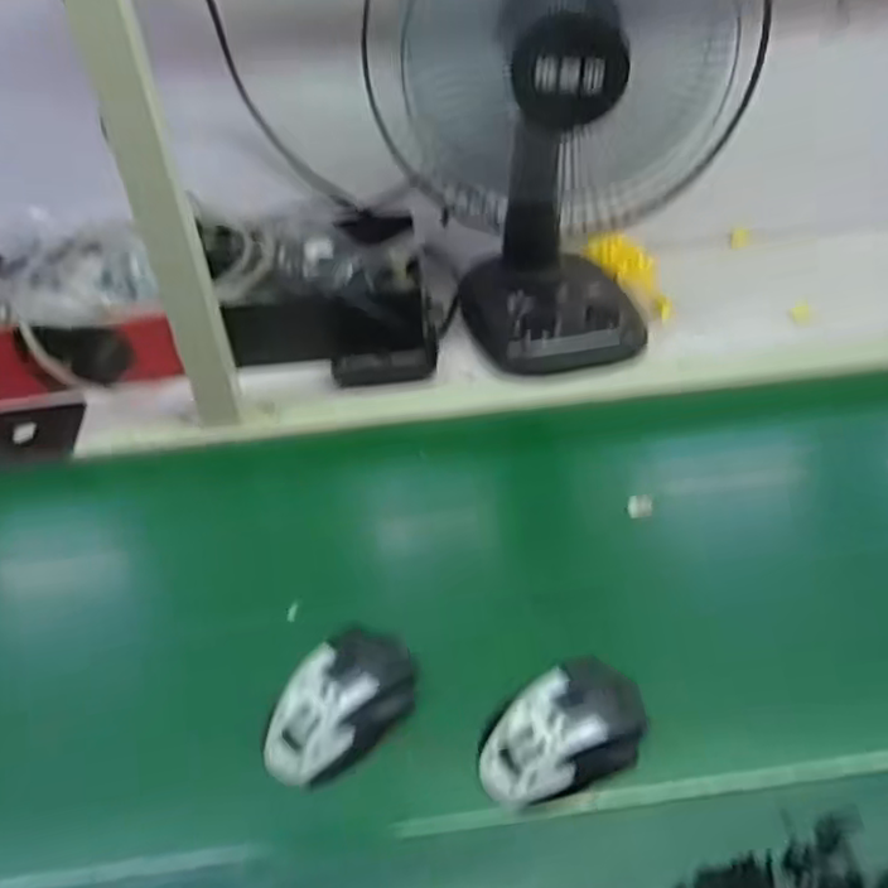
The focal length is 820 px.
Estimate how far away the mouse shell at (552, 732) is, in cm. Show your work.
Edge pixels: (478, 774), (641, 695)
Actual size ≈ 12.0 cm
Size in the image = √((641 - 478)² + (774 - 695)²) = 181 px
Distance from the camera = focal length × actual size / size in the image = 820 × 12.0 / 181 = 54.4 cm
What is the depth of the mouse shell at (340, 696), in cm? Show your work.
Edge pixels: (267, 771), (402, 642)
Actual size ≈ 12.9 cm
Size in the image = √((402 - 267)² + (771 - 642)²) = 187 px
Distance from the camera = focal length × actual size / size in the image = 820 × 12.9 / 187 = 56.6 cm
